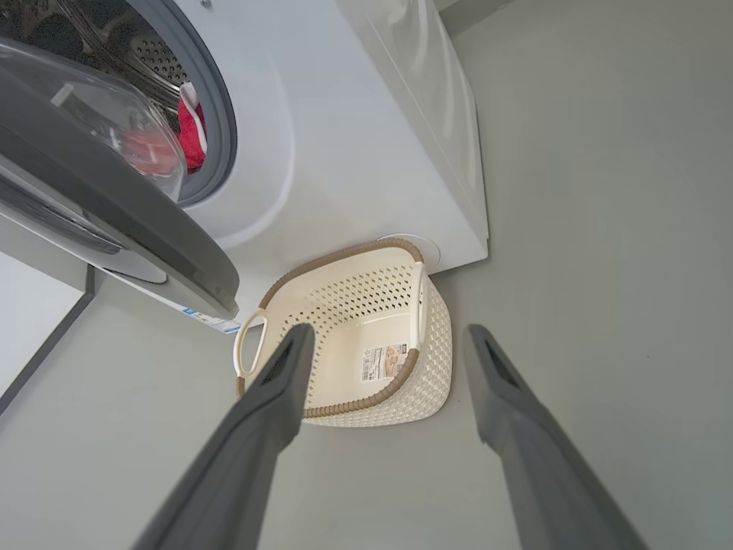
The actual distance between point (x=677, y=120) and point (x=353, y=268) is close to 52.8 cm.
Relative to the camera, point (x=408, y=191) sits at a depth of 47.6 cm.
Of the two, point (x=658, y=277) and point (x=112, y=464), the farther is point (x=112, y=464).
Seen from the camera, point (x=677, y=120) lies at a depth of 54.3 cm.
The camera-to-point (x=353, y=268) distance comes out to 58.9 cm.
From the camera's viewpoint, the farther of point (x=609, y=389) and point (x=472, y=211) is point (x=472, y=211).
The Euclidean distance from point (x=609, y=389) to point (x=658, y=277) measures 15.5 cm.
